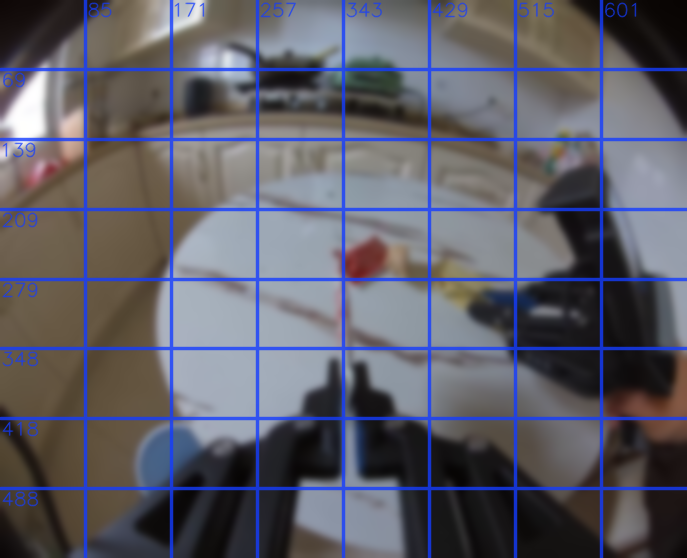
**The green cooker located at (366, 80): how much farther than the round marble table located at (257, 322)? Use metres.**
0.501 meters

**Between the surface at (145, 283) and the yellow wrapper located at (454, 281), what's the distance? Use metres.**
1.519 meters

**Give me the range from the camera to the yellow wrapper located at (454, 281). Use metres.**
0.240 meters

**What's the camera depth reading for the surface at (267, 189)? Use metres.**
0.403 meters

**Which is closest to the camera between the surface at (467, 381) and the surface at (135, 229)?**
the surface at (467, 381)

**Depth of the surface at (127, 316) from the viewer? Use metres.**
1.043 meters

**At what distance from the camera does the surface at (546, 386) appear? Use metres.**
0.185 meters

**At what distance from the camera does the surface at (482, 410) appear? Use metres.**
0.170 meters

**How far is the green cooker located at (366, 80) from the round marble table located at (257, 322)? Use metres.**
0.936 meters

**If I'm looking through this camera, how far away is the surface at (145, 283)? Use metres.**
1.178 meters

